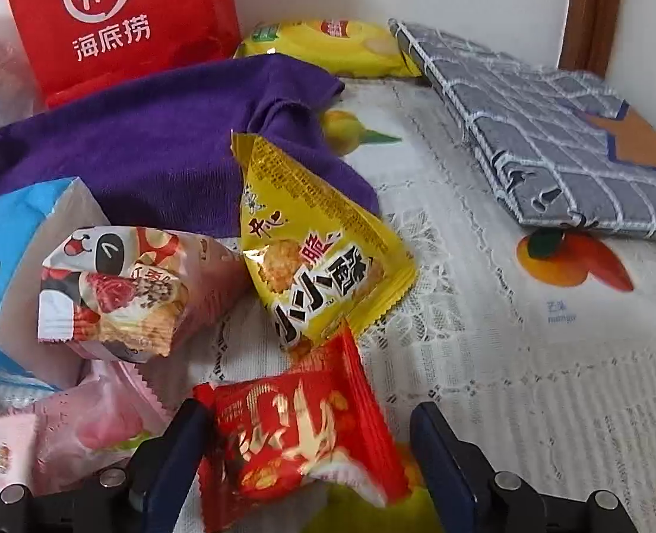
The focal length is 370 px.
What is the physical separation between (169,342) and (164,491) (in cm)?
3.6

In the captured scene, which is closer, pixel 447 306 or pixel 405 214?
pixel 447 306

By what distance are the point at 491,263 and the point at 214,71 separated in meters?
0.289

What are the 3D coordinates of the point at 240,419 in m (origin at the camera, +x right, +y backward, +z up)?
(-0.023, -0.090, -0.041)

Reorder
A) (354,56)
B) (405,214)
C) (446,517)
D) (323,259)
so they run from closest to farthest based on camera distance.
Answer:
1. (446,517)
2. (323,259)
3. (405,214)
4. (354,56)

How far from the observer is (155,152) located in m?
0.242

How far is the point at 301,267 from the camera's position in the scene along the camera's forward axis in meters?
0.125

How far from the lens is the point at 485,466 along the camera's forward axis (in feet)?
0.236

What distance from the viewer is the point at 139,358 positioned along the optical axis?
101 mm

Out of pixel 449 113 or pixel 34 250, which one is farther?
pixel 449 113

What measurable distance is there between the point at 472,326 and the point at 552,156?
132mm

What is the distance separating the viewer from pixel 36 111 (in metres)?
0.318

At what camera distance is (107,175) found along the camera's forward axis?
0.747 feet

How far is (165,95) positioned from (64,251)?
0.276m

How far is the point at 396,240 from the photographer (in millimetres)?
146

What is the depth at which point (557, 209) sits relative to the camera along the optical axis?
0.161 m

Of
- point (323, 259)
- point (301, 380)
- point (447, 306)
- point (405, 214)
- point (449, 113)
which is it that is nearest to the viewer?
point (301, 380)

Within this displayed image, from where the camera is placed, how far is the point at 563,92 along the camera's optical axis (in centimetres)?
31.3

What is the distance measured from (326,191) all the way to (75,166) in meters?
0.253

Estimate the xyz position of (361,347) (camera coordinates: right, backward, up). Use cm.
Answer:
(1.3, -13.6, -3.0)

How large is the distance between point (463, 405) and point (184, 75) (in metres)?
0.345

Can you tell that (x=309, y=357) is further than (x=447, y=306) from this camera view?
No

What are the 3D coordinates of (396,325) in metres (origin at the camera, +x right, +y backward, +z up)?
(0.027, -0.142, -0.023)
